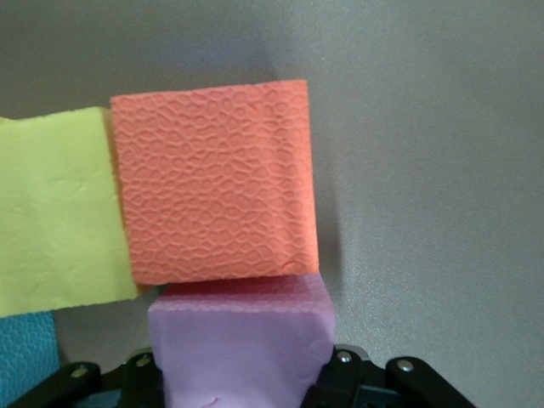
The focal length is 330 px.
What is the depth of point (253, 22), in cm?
15.5
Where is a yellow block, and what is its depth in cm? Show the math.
Position in the image: (52, 212)
Endpoints: (45, 117), (72, 306)
Span in pixels = sqrt((72 - 45)^2 + (306 - 117)^2) = 191 px
Actual span ≈ 6.3 cm
Distance from the camera = focal length * actual span / span in pixels = 330 * 6.3 / 191 = 10.9 cm
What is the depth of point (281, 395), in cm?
10.5
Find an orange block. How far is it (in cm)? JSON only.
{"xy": [212, 183], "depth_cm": 10.1}
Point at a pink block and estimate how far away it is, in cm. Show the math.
Position in the image: (242, 339)
Endpoints: (153, 352), (334, 338)
Span in pixels = sqrt((334 - 153)^2 + (352 - 338)^2) = 182 px
Actual span ≈ 5.8 cm
Distance from the camera = focal length * actual span / span in pixels = 330 * 5.8 / 182 = 10.5 cm
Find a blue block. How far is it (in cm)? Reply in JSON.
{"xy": [24, 357], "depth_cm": 14.8}
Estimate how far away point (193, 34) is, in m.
0.156
